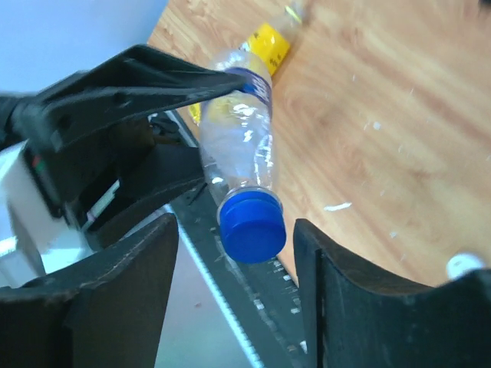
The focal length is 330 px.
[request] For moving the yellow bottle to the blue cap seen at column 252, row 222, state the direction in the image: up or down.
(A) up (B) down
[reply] B
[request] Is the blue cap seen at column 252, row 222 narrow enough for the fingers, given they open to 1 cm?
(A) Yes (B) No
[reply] B
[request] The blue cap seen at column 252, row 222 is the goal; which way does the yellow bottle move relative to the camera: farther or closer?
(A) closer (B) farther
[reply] A
